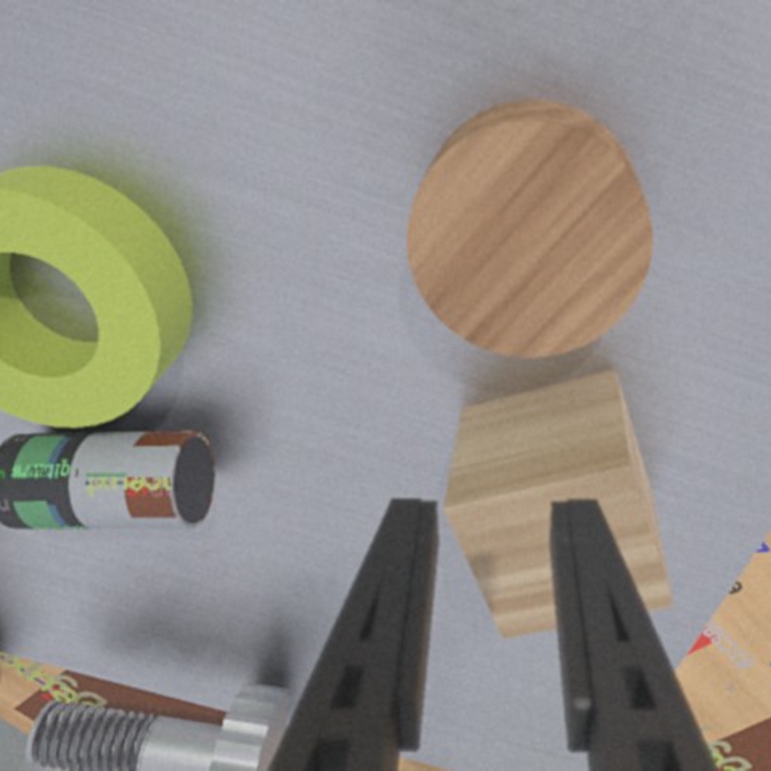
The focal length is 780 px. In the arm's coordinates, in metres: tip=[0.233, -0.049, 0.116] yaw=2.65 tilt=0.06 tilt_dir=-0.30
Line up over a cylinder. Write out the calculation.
Cylinder: at (530, 230)
Going straight down, the gripper lands at: (516, 283)
Gap right in the image ≈ 0.003 m
Gap up in the image ≈ 0.012 m
Image right, in the arm's axes = (cos(yaw), sin(yaw)) = (cos(2.65), sin(2.65)) = (-0.882, 0.472)
Image up, in the arm's axes = (-sin(yaw), cos(yaw)) = (-0.472, -0.882)
Move = gap right × image right + gap up × image up = 0.003 × (-0.882, 0.472) + 0.012 × (-0.472, -0.882) = (-0.008, -0.009) m
Target = tip + move = (0.233, -0.049) + (-0.008, -0.009) = (0.225, -0.058) m
Length of the move = √((-0.008)² + (-0.009)²) = 0.012 m
Lined up before the move (within 0.02 m)? 0.012 < 0.02, so yes
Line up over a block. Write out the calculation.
Block: at (540, 468)
Going straight down, the gripper lands at: (516, 283)
Gap right in the image ≈ 0.006 m
Gap up in the image ≈ -0.039 m
Image right, in the arm's axes = (cos(yaw), sin(yaw)) = (cos(2.65), sin(2.65)) = (-0.882, 0.472)
Image up, in the arm's axes = (-sin(yaw), cos(yaw)) = (-0.472, -0.882)
Move = gap right × image right + gap up × image up = 0.006 × (-0.882, 0.472) + (-0.039) × (-0.472, -0.882) = (0.013, 0.037) m
Target = tip + move = (0.233, -0.049) + (0.013, 0.037) = (0.246, -0.012) m
Length of the move = √(0.013² + 0.037²) = 0.039 m
Lined up before the move (within 0.02 m)? 0.039 ≥ 0.02, so no
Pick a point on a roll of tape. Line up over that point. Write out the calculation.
Roll of tape: at (0, 330)
Going straight down, the gripper lands at: (516, 283)
Gap right in the image ≈ -0.127 m
Gap up in the image ≈ -0.021 m
Image right, in the arm's axes = (cos(yaw), sin(yaw)) = (cos(2.65), sin(2.65)) = (-0.882, 0.472)
Image up, in the arm's axes = (-sin(yaw), cos(yaw)) = (-0.472, -0.882)
Move = gap right × image right + gap up × image up = -0.127 × (-0.882, 0.472) + (-0.021) × (-0.472, -0.882) = (0.122, -0.041) m
Target = tip + move = (0.233, -0.049) + (0.122, -0.041) = (0.355, -0.090) m
Length of the move = √(0.122² + (-0.041)²) = 0.129 m
Lined up before the move (within 0.02 m)? 0.129 ≥ 0.02, so no
